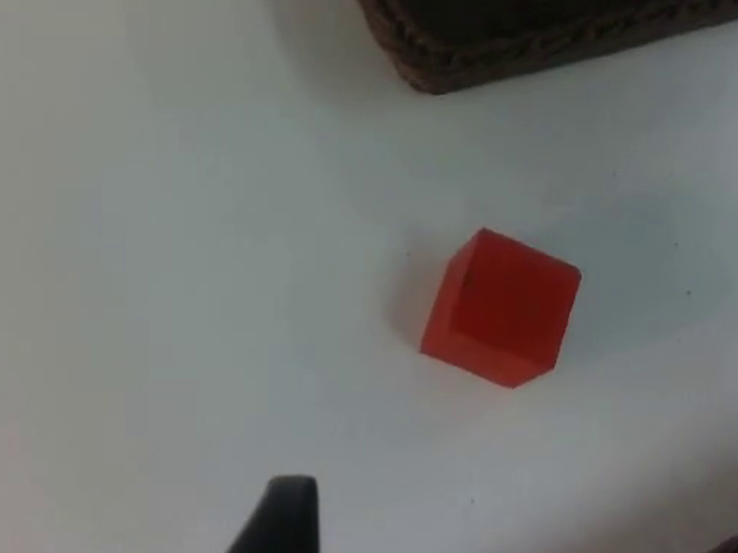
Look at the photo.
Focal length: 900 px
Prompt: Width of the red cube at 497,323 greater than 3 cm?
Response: yes

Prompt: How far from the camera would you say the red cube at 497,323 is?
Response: 38.3 cm

